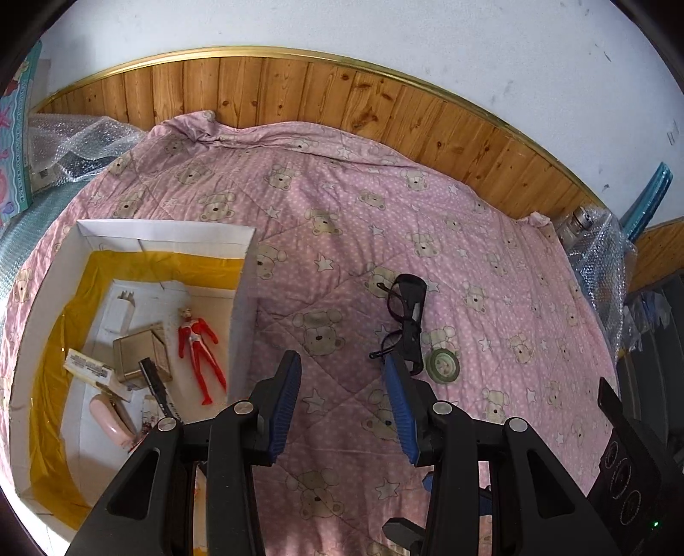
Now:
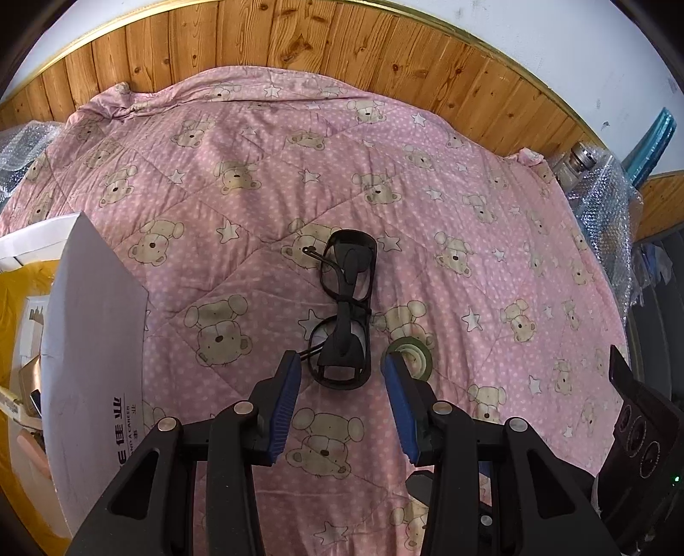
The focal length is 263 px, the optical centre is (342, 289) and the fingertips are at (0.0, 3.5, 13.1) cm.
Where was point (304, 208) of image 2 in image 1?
[374, 255]
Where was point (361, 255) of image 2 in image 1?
[417, 291]
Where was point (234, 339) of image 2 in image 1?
[330, 339]
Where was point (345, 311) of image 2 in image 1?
[409, 327]
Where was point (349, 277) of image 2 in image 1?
[410, 305]
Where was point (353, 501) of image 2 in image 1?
[405, 461]
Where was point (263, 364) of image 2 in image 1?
[353, 357]
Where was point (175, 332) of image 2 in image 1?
[285, 329]
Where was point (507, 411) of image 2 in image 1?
[510, 411]
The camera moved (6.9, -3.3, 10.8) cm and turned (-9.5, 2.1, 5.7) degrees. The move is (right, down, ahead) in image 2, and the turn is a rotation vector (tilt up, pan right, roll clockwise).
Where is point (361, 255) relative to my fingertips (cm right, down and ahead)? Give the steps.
In image 1: (417, 291)
Lens distortion: too large to triangulate
Estimated depth ~ 24.3 cm
Right of the camera = (x - centre x) * depth / focal length = (361 - 342) * 24.3 / 263 = 1.8 cm
Down from the camera = (y - centre y) * depth / focal length = (255 - 289) * 24.3 / 263 = -3.1 cm
Offset = (right, down, depth) - fingertips = (1.8, -3.1, 24.3) - (0.0, 3.5, 13.1) = (1.8, -6.6, 11.2) cm
Between the fingers? no
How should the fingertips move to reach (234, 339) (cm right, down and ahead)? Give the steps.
In image 1: (330, 339)
Lens distortion: too large to triangulate
Estimated depth ~ 20.5 cm
Right of the camera ~ -9.1 cm
Down from the camera ~ 4.2 cm
Offset = (right, down, depth) - fingertips = (-9.1, 4.2, 20.5) - (0.0, 3.5, 13.1) = (-9.1, 0.7, 7.4) cm
Between the fingers? no
